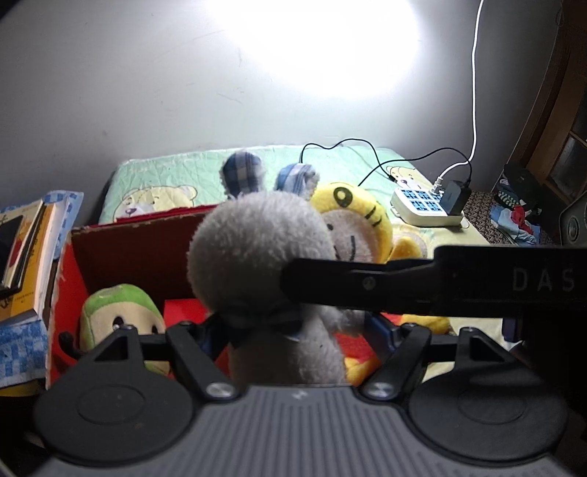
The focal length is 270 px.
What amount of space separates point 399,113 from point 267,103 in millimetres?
400

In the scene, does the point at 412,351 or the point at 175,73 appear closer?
the point at 412,351

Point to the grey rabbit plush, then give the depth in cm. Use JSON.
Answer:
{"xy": [257, 257], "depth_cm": 10.6}

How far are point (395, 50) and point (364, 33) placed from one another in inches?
4.42

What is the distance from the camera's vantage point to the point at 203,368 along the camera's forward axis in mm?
69

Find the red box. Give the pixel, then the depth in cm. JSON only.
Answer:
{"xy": [139, 239], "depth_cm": 21.2}

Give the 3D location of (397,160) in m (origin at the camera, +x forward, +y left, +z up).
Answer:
(0.721, -0.268, 0.237)

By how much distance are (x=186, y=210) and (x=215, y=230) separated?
0.135 metres

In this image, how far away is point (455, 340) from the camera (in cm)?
8.5

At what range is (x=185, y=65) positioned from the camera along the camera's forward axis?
419mm

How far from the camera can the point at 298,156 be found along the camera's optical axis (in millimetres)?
618

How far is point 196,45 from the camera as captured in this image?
1.311 feet

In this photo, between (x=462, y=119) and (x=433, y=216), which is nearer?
(x=433, y=216)

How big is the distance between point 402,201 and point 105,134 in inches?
25.11

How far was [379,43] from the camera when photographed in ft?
1.727

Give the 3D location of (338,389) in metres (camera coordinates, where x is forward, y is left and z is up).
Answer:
(0.062, -0.009, -0.037)

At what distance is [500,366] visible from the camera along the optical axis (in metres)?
0.060

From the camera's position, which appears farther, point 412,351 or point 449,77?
point 449,77

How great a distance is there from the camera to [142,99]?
1.399 ft
